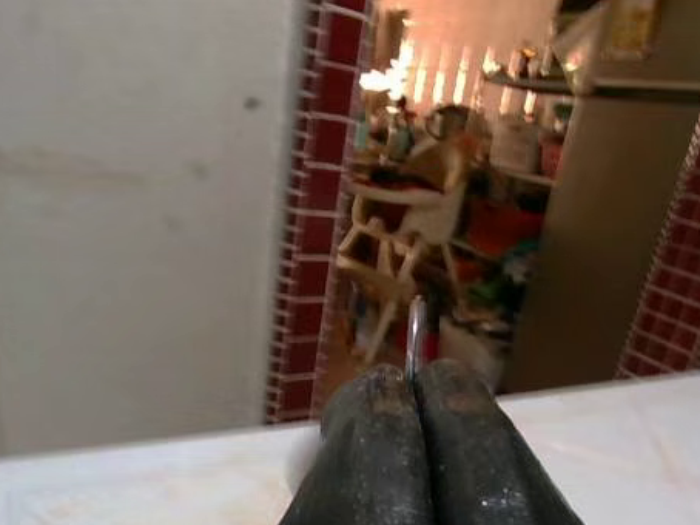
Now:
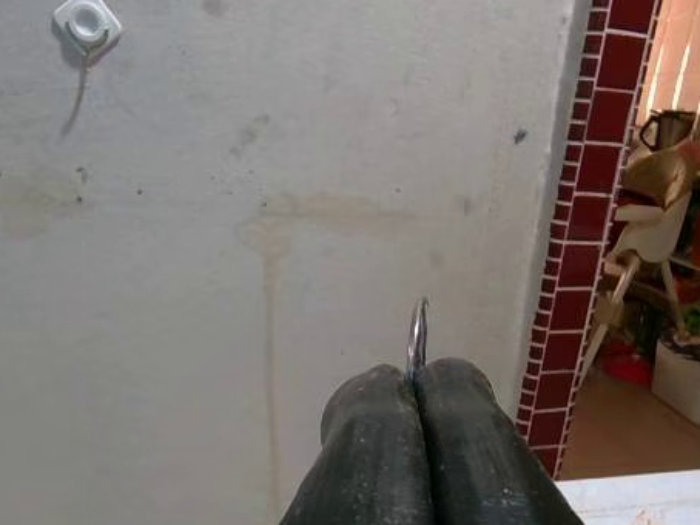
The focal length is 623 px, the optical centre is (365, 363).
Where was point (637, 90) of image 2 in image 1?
[358, 67]
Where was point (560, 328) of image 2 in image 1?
[303, 296]
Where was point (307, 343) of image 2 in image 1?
[30, 311]
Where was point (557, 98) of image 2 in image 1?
[286, 68]
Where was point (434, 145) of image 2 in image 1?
[159, 105]
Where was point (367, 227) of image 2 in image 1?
[91, 187]
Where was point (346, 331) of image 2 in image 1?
[75, 298]
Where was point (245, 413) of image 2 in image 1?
out of view
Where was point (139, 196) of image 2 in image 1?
out of view
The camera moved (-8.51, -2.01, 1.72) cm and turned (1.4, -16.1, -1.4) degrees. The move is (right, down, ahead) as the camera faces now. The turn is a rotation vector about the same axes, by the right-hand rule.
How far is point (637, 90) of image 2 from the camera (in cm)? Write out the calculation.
Match in image 1: (358, 67)
Lens distortion: small
Corrected for the turn = (358, 67) rotated by (-1.4, 16.1, 1.4) degrees = (544, 77)
Shift in x = 544 - 637 = -93 px
Pixels from centre = 544 - 365 = 179 px
Depth = (focal length * move right - pixels from centre * move ahead) / shift = (623 * (-8.51) - 179 * 1.72) / (-93) = (-5301.73 - 307.88) / (-93) = -5609.61 / (-93) = 60.3 cm
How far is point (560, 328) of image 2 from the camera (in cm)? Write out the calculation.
Match in image 1: (303, 296)
Lens distortion: small
Corrected for the turn = (303, 296) rotated by (-1.4, 16.1, 1.4) degrees = (481, 311)
Shift in x = 481 - 560 = -79 px
Pixels from centre = 481 - 365 = 116 px
Depth = (focal length * move right - pixels from centre * move ahead) / shift = (623 * (-8.51) - 116 * 1.72) / (-79) = (-5301.73 - 199.52) / (-79) = -5501.25 / (-79) = 69.6 cm
